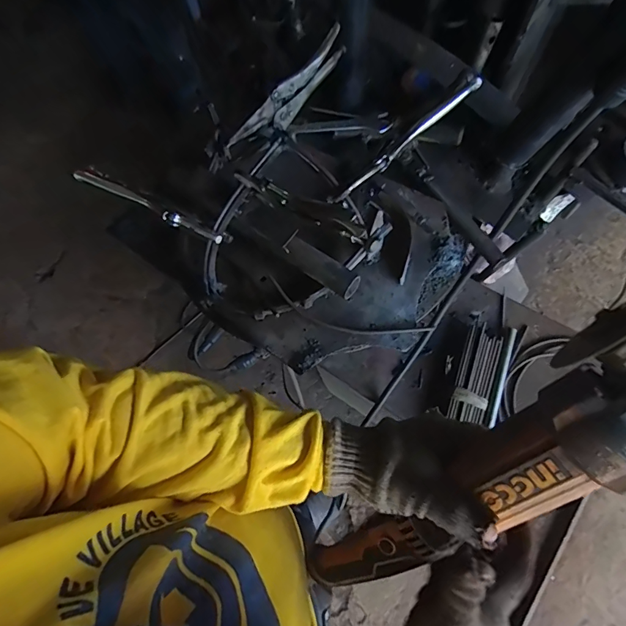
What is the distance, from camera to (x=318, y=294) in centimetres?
52.8

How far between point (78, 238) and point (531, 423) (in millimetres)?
1663

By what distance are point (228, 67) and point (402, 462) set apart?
1.71m

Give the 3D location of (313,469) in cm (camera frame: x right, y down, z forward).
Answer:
(0.1, 11.8, 31.8)

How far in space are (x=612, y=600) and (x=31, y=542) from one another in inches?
57.89

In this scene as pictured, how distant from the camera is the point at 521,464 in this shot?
282 millimetres

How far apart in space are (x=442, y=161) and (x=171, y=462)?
0.55 meters

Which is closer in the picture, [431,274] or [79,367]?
[79,367]

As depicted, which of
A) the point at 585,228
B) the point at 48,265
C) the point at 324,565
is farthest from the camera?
the point at 48,265

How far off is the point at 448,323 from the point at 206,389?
610 millimetres

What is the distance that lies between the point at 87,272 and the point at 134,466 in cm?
149.5

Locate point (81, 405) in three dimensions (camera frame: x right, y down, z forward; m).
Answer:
(-0.147, 0.059, 0.267)

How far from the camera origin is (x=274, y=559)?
32.2 cm

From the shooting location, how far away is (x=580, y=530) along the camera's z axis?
1149 millimetres

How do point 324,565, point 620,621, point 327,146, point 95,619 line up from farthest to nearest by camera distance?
point 620,621, point 327,146, point 324,565, point 95,619

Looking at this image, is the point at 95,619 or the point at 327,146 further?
the point at 327,146

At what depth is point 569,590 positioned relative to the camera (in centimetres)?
111.8

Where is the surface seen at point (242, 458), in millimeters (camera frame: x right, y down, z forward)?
(-52, 107, 309)

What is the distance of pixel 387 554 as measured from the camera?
36.1 centimetres

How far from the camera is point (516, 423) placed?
30.6 centimetres

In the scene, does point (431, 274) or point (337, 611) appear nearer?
point (431, 274)

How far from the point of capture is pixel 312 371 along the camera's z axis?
38.31 inches

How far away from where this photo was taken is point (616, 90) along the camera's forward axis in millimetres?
393
